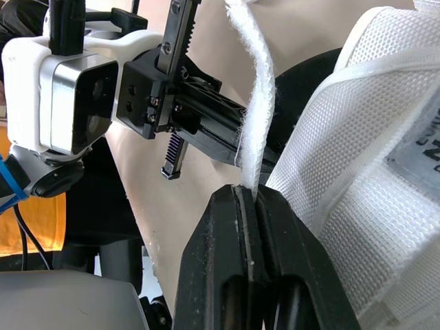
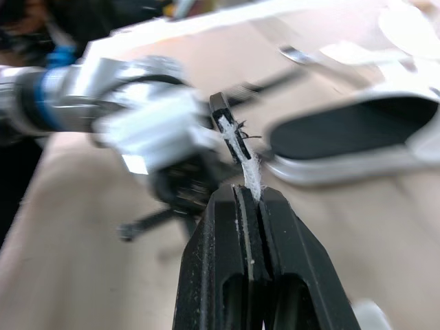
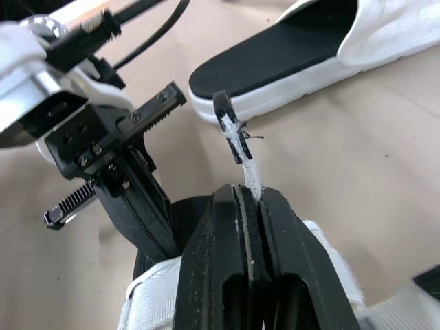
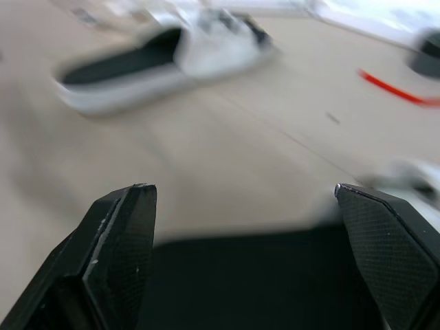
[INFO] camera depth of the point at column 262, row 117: 11.4 inches.
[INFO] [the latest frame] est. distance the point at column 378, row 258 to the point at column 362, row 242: 0.4 inches.
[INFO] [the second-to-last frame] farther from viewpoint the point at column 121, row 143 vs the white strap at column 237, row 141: The point at column 121, row 143.
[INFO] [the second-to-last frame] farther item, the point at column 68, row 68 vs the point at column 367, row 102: The point at column 367, row 102.
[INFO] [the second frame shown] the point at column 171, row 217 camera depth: 7.6 inches.
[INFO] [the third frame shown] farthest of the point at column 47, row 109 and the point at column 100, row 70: The point at column 100, row 70.
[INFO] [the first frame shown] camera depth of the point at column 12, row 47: 3.9 inches.
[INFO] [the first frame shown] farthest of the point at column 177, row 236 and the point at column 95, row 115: The point at column 177, row 236.
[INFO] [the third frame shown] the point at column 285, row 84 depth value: 8.1 inches.
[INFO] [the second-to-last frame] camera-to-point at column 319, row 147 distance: 7.7 inches.
